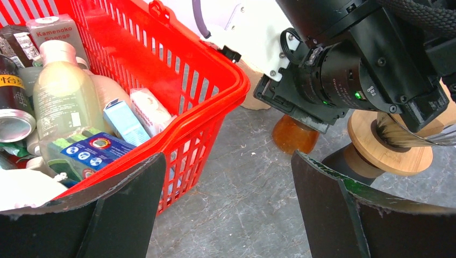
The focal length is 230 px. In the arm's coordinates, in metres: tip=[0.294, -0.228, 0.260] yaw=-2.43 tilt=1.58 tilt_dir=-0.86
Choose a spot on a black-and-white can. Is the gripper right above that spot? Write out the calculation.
Black-and-white can: pixel (18, 122)
Where the gripper would land: (204, 249)
Error right in the picture ≈ -0.262 m
Error up in the picture ≈ 0.123 m
Picture right, in the arm's axes = (cos(yaw), sin(yaw)) = (cos(-2.43), sin(-2.43)) = (-0.757, -0.653)
Picture up, in the arm's axes = (-sin(yaw), cos(yaw)) = (0.653, -0.757)
Move = error right × picture right + error up × picture up = -0.262 × (-0.757, -0.653) + 0.123 × (0.653, -0.757) = (0.279, 0.078) m
Target = tip + move = (0.294, -0.228) + (0.279, 0.078) = (0.573, -0.150) m
Distance to move = √(0.279² + 0.078²) = 0.290 m
Lined up (within 0.02 m)? 0.290 ≥ 0.02, so no
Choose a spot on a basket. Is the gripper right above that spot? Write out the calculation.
Basket: pixel (146, 52)
Where the gripper would land: (204, 249)
Error right in the picture ≈ -0.106 m
Error up in the picture ≈ 0.211 m
Picture right, in the arm's axes = (cos(yaw), sin(yaw)) = (cos(-2.43), sin(-2.43)) = (-0.757, -0.653)
Picture up, in the arm's axes = (-sin(yaw), cos(yaw)) = (0.653, -0.757)
Move = error right × picture right + error up × picture up = -0.106 × (-0.757, -0.653) + 0.211 × (0.653, -0.757) = (0.218, -0.091) m
Target = tip + move = (0.294, -0.228) + (0.218, -0.091) = (0.512, -0.319) m
Distance to move = √(0.218² + (-0.091)²) = 0.236 m
Lined up (within 0.02 m)? 0.236 ≥ 0.02, so no
